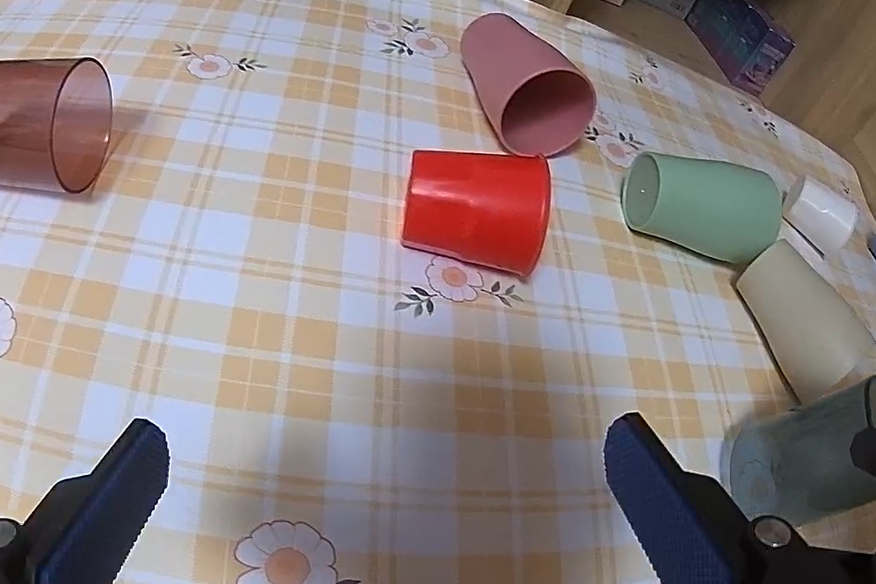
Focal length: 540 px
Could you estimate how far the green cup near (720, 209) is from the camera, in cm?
~30.4 centimeters
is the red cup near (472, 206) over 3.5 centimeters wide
Yep
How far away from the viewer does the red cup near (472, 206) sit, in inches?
~9.8 inches
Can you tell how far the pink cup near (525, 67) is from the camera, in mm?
~312 millimeters
